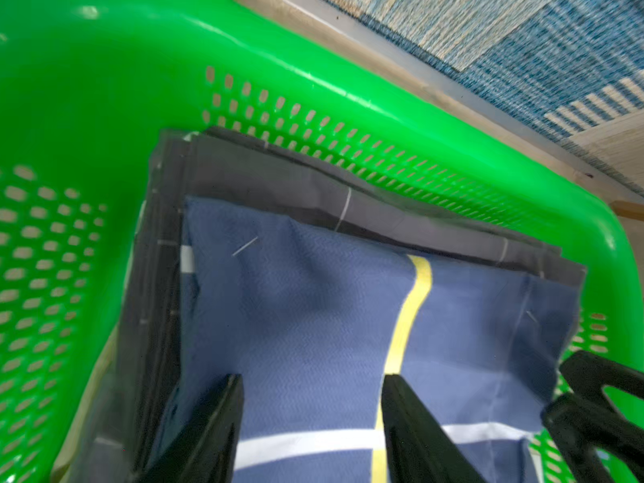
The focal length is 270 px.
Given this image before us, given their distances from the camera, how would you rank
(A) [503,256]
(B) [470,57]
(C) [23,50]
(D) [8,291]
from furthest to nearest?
(B) [470,57]
(A) [503,256]
(D) [8,291]
(C) [23,50]

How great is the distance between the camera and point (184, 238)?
89 millimetres

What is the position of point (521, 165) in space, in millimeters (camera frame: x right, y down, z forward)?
(108, -39, 148)

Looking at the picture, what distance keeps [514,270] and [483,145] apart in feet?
0.218

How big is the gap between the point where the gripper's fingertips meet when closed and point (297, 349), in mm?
14

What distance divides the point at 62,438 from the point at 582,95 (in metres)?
0.510

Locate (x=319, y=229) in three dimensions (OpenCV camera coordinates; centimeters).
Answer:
(-0.1, -0.5, 10.8)

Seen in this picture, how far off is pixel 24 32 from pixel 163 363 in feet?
0.319

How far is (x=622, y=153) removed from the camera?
0.386 metres

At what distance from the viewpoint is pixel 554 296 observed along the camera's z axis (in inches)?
6.06

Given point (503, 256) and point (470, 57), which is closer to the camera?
point (503, 256)

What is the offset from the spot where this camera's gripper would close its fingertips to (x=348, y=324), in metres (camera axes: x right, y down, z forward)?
(0.012, -0.018, 0.010)

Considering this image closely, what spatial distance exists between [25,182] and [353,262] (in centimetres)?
11.8

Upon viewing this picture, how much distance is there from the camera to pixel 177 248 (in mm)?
94

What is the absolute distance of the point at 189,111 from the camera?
116 mm

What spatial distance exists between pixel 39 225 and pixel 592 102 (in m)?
0.483

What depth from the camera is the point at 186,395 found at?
0.083 metres

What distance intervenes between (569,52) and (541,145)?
0.126m

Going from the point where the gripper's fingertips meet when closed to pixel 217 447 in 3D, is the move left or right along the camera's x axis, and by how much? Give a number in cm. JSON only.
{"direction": "left", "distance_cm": 2.3}

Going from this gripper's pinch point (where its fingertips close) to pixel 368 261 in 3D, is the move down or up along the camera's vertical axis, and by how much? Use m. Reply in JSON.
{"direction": "up", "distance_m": 0.041}

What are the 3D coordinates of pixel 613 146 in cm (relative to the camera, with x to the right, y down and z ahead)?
(39.7, -12.2, 37.4)

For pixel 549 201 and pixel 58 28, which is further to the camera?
pixel 549 201

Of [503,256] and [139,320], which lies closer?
[139,320]

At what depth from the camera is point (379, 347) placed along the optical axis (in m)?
0.115

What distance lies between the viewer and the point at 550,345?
0.153 meters

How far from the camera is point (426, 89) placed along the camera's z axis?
0.884 ft

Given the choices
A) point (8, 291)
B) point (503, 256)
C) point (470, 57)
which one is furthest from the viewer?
point (470, 57)
